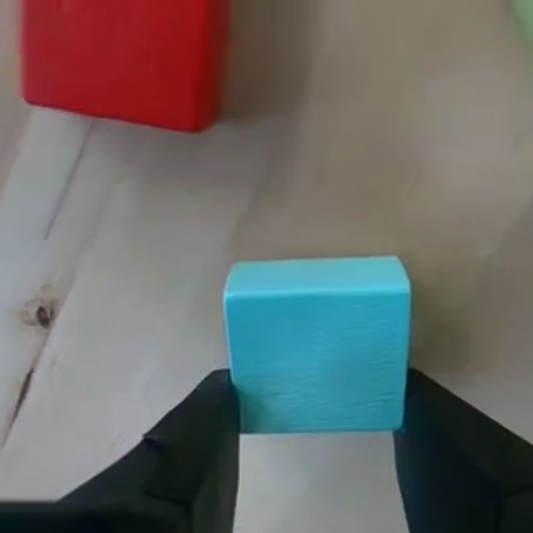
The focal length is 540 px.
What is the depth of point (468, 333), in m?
0.100
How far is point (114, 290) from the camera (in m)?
0.105
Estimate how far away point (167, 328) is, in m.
0.107
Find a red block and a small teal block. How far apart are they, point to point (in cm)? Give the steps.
Red block: at (120, 55), depth ≈ 7.5 cm
Small teal block: at (317, 310), depth ≈ 8.6 cm
Difference in the image plane ≈ 4.6 cm
Depth difference = 8.6 - 7.5 = 1.1 cm
Distance = sqrt(difference in the image plane^2 + depth difference^2) = sqrt(4.6^2 + 1.1^2) = 4.7 cm
